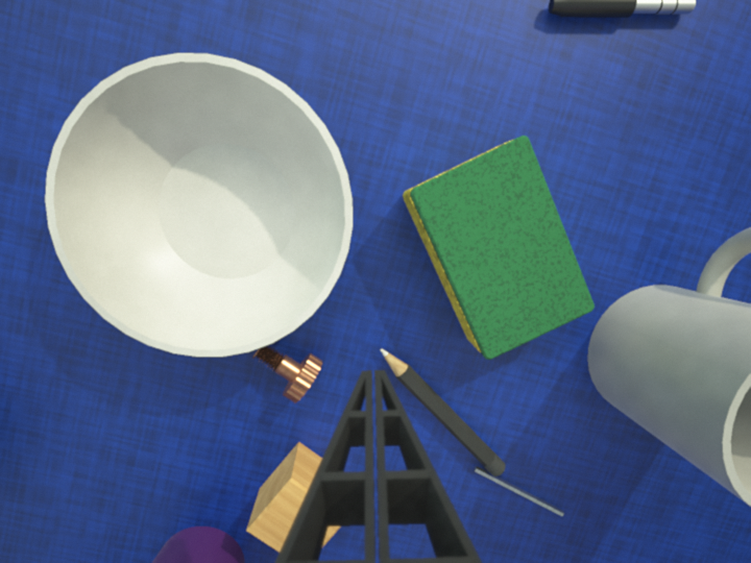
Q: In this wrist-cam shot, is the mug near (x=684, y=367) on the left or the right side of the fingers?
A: right
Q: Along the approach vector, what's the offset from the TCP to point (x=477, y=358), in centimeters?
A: 9.0
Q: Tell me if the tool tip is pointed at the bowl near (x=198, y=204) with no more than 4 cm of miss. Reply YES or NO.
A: NO
